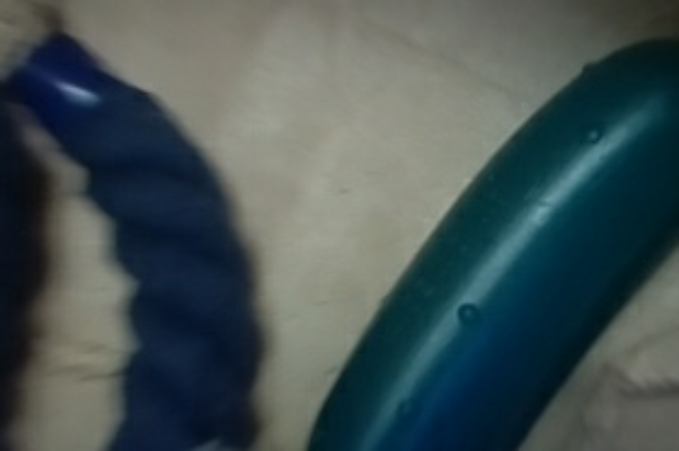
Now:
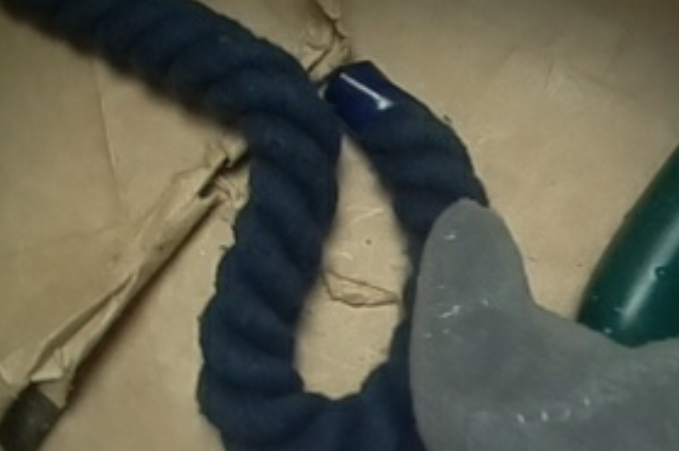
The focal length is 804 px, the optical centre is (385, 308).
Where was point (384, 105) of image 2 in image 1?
[87, 103]
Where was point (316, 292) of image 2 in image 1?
[25, 367]
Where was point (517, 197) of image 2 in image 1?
[296, 215]
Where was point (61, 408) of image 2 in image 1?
out of view
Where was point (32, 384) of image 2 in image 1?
out of view
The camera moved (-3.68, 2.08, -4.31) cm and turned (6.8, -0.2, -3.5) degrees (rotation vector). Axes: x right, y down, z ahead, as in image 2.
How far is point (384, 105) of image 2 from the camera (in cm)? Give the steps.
Match in image 1: (87, 103)
Lens distortion: small
With the camera's turn undone = (87, 103) rotated by (-6.8, 0.2, 3.5) degrees = (107, 185)
Shift in x = 107 - 384 = -277 px
Pixels from centre = 107 - 385 = -278 px
Depth = (focal length × move right - pixels from centre × move ahead) / shift = (804 × (-3.68) - (-278) × (-4.31)) / (-277) = (-2958.72 - 1198.18) / (-277) = -4156.9 / (-277) = 15.0 cm
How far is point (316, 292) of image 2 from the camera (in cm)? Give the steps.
Match in image 1: (25, 367)
Lens distortion: small
With the camera's turn undone = (25, 367) rotated by (-6.8, 0.2, 3.5) degrees = (17, 442)
Shift in x = 17 - 316 = -299 px
Pixels from centre = 17 - 385 = -368 px
Depth = (focal length × move right - pixels from centre × move ahead) / shift = (804 × (-3.68) - (-368) × (-4.31)) / (-299) = (-2958.72 - 1586.08) / (-299) = -4544.8 / (-299) = 15.2 cm
